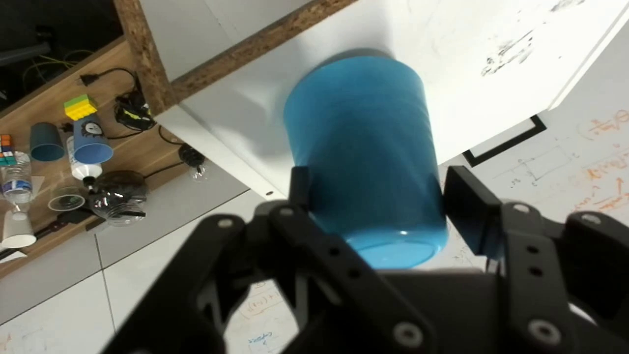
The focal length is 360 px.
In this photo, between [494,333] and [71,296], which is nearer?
[494,333]

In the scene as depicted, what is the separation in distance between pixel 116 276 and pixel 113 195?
0.417m

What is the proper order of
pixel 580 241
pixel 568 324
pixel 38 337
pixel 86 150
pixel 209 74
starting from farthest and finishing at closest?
pixel 38 337, pixel 86 150, pixel 209 74, pixel 580 241, pixel 568 324

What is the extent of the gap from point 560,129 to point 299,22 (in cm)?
129.5

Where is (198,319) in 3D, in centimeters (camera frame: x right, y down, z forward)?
(-2.5, 3.1, 7.8)

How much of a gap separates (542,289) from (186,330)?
0.077m

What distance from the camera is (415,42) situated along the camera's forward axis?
7.63 inches

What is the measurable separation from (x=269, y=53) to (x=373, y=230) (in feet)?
0.313

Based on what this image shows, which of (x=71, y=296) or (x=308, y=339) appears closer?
(x=308, y=339)

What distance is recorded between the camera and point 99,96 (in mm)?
932

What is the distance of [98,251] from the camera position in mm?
1464

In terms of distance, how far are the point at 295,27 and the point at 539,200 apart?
1.221 meters

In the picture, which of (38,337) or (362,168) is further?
(38,337)

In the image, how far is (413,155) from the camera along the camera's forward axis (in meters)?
0.155

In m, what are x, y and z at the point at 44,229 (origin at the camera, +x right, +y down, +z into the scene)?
(-0.947, 0.181, 1.263)

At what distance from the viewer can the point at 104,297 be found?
1398 millimetres

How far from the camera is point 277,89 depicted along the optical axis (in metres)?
0.190

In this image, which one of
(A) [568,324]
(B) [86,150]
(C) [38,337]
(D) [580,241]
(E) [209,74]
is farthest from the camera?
(C) [38,337]

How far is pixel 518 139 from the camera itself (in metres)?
1.199

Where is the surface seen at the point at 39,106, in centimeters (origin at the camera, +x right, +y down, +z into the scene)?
(-68.2, -17.6, 89.3)

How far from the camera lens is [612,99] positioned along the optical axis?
1.144 m

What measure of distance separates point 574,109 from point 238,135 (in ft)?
4.356

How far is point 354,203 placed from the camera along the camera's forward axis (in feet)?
0.470
